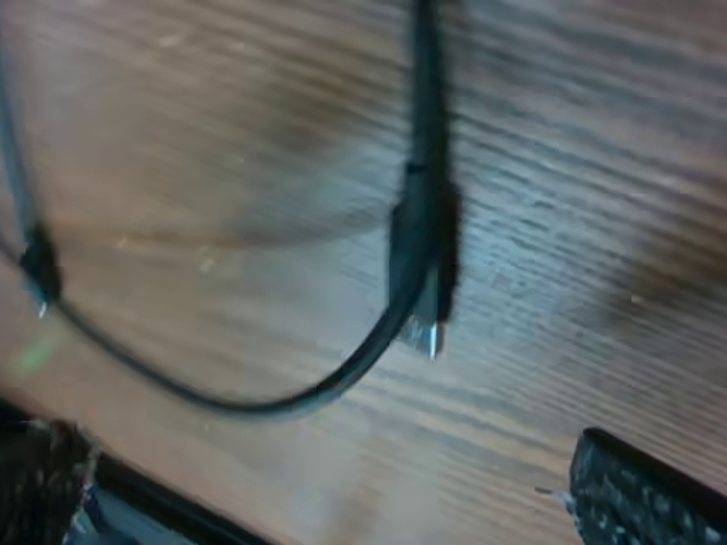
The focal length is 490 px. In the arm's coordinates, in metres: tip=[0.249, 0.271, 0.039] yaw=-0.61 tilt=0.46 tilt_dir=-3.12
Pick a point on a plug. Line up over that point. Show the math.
Plug: pixel (424, 249)
Spot straight below the gripper: (397, 311)
Gap right in the image ~ 0.005 m
Gap up in the image ~ 0.021 m
Image right, in the arm's axes = (cos(yaw), sin(yaw)) = (cos(-0.61), sin(-0.61)) = (0.820, -0.573)
Image up, in the arm's axes = (-sin(yaw), cos(yaw)) = (0.573, 0.820)
Move = gap right * image right + gap up * image up = 0.005 * (0.820, -0.573) + 0.021 * (0.573, 0.820) = (0.016, 0.014) m
Goal = tip + move = (0.249, 0.271) + (0.016, 0.014) = (0.265, 0.285) m
Length of the move = sqrt(0.016**2 + 0.014**2) = 0.021 m
Lined up before moving (within 0.02 m)? 0.021 >= 0.02, so no
